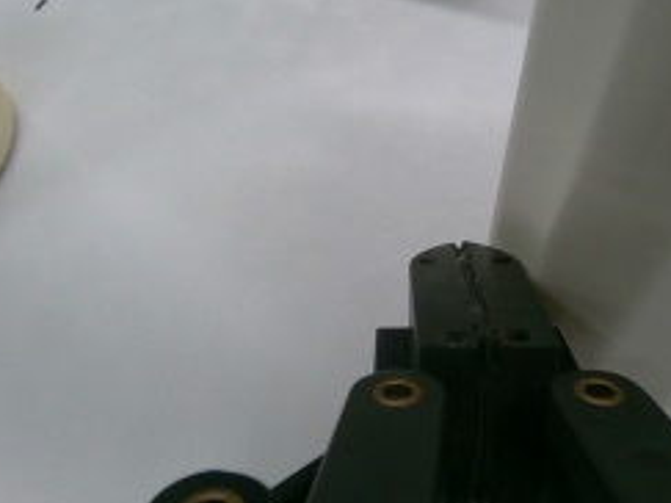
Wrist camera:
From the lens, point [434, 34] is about 0.181 m away.
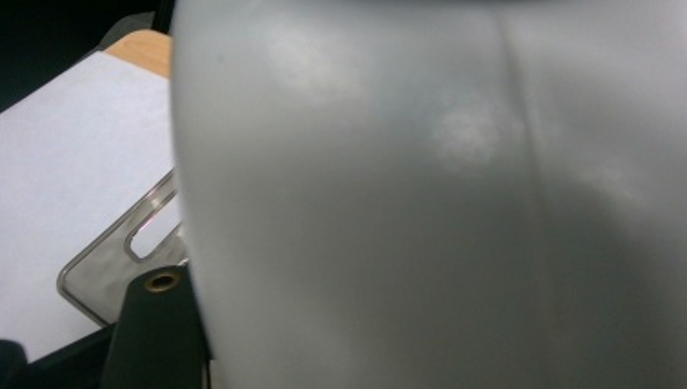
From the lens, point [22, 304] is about 0.265 m away.
